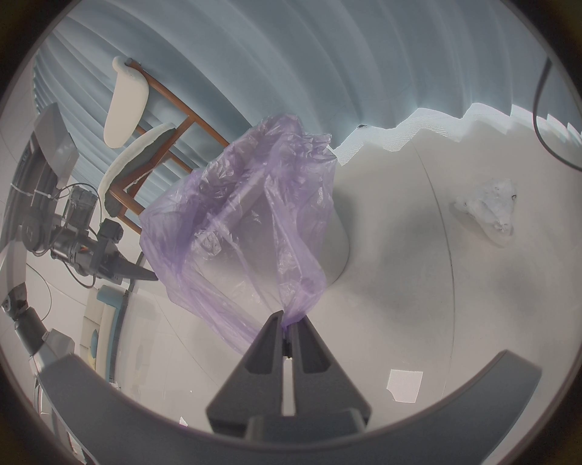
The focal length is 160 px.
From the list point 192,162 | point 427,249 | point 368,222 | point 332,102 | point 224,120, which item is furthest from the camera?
point 192,162

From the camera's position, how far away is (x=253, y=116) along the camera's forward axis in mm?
437

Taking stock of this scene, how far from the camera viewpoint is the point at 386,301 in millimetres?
212

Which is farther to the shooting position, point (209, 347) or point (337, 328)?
point (209, 347)

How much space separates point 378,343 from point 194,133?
2.943 feet

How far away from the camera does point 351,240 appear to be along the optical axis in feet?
0.996

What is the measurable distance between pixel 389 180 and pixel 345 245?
196 mm

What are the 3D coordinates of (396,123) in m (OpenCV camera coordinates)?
(0.284, -0.292, 0.324)

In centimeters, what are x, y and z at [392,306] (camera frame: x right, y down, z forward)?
(15.6, 11.3, 20.3)

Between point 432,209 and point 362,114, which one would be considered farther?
point 362,114

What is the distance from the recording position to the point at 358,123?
1.397ft

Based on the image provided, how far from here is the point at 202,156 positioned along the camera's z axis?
0.666m

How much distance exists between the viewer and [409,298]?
193mm

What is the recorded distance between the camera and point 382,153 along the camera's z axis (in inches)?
14.43

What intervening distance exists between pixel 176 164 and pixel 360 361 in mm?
1023

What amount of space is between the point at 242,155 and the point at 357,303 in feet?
1.006

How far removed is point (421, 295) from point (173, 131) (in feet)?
2.598

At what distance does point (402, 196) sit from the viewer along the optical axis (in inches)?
11.09

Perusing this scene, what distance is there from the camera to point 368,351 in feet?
0.610

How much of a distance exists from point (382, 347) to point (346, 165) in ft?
1.438

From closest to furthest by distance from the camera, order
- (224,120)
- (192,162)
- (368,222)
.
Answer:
(368,222)
(224,120)
(192,162)

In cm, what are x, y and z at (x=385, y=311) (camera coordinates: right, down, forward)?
(14.5, 12.2, 20.5)

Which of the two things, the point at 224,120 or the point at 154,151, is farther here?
the point at 224,120
